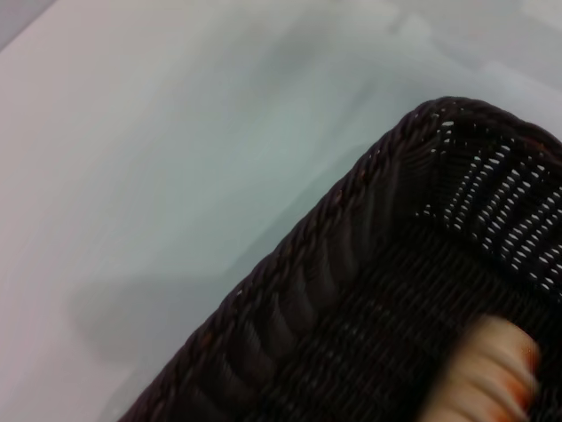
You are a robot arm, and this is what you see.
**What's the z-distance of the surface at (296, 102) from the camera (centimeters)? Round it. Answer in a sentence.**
The z-distance from the camera to the surface at (296, 102) is 42 centimeters.

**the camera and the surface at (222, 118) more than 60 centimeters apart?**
No

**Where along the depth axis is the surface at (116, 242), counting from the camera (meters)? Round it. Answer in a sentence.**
The depth of the surface at (116, 242) is 0.38 meters.

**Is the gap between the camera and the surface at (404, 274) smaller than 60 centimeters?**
Yes

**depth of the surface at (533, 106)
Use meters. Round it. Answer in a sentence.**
The estimated depth of the surface at (533, 106) from the camera is 0.40 meters.

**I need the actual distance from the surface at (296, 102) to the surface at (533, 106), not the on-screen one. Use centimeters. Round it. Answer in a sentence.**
Taking depth into account, the surface at (296, 102) and the surface at (533, 106) are 17 centimeters apart.

